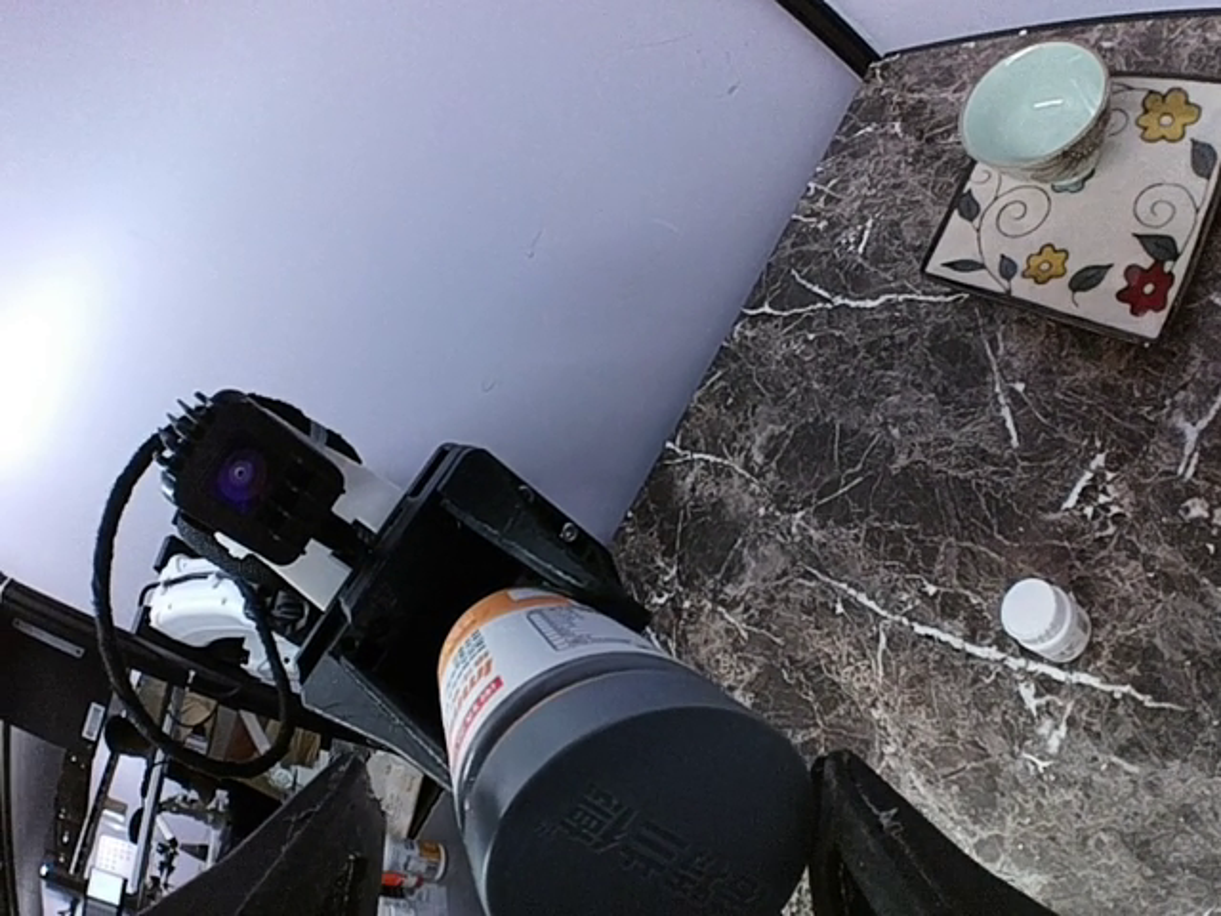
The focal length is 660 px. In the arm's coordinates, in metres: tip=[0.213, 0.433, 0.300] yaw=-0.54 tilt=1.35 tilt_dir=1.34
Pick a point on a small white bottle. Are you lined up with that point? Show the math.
Small white bottle: at (1040, 615)
Going straight down, the gripper lands at: (595, 791)
Error right in the image ≈ 0.021 m
Error up in the image ≈ 0.086 m
Image right, in the arm's axes = (cos(yaw), sin(yaw)) = (cos(-0.54), sin(-0.54)) = (0.858, -0.514)
Image up, in the arm's axes = (-sin(yaw), cos(yaw)) = (0.514, 0.858)
Move = error right * image right + error up * image up = 0.021 * (0.858, -0.514) + 0.086 * (0.514, 0.858) = (0.062, 0.063) m
Target = tip + move = (0.213, 0.433) + (0.062, 0.063) = (0.275, 0.496) m
Length of the move = sqrt(0.062^2 + 0.063^2) = 0.088 m
Lined up (within 0.02 m)? 0.088 >= 0.02, so no
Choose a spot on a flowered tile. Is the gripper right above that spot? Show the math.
Flowered tile: at (1096, 252)
Going straight down, the gripper lands at: (595, 791)
Error right in the image ≈ 0.154 m
Error up in the image ≈ 0.281 m
Image right, in the arm's axes = (cos(yaw), sin(yaw)) = (cos(-0.54), sin(-0.54)) = (0.858, -0.514)
Image up, in the arm's axes = (-sin(yaw), cos(yaw)) = (0.514, 0.858)
Move = error right * image right + error up * image up = 0.154 * (0.858, -0.514) + 0.281 * (0.514, 0.858) = (0.277, 0.162) m
Target = tip + move = (0.213, 0.433) + (0.277, 0.162) = (0.490, 0.595) m
Length of the move = sqrt(0.277^2 + 0.162^2) = 0.321 m
Lined up (within 0.02 m)? 0.321 >= 0.02, so no
